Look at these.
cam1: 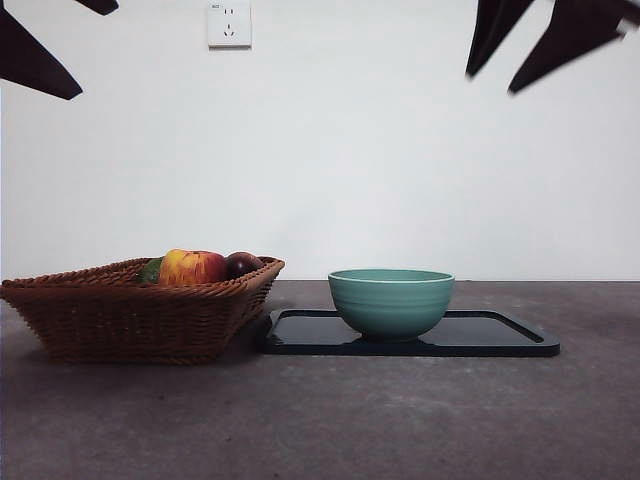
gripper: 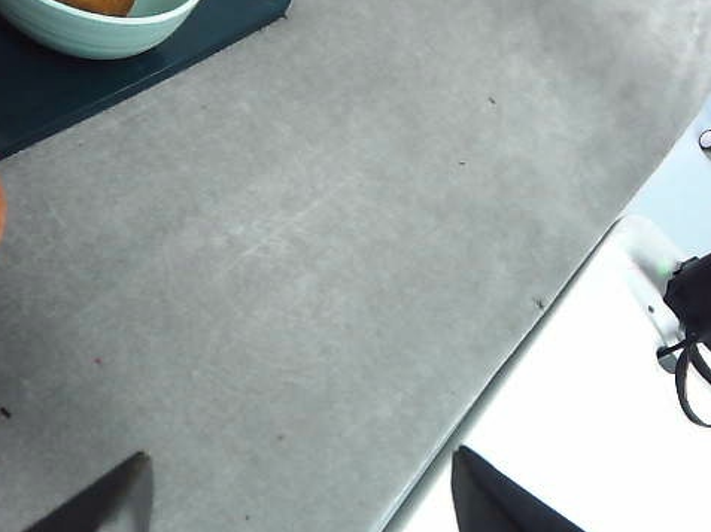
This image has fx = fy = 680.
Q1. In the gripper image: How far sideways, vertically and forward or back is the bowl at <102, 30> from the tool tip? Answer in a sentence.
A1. It's 9.5 cm left, 8.1 cm up and 23.6 cm forward.

